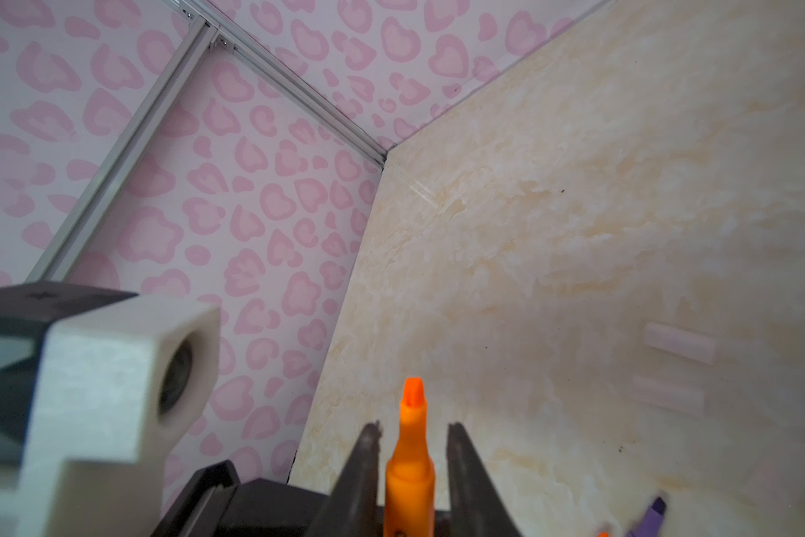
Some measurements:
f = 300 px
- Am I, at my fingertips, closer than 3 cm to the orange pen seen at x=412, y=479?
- Yep.
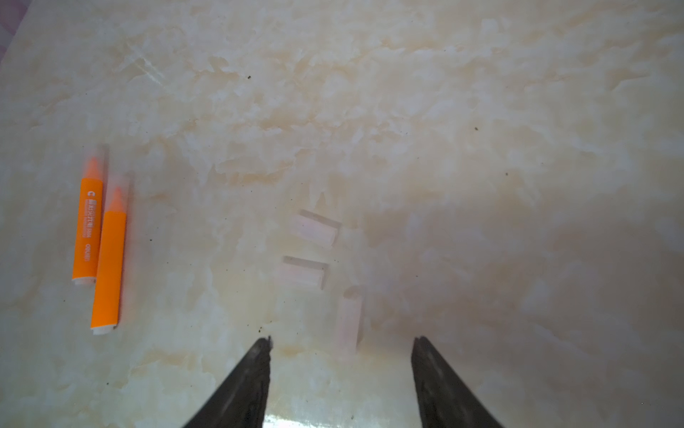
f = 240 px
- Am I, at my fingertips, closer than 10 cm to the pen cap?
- Yep.
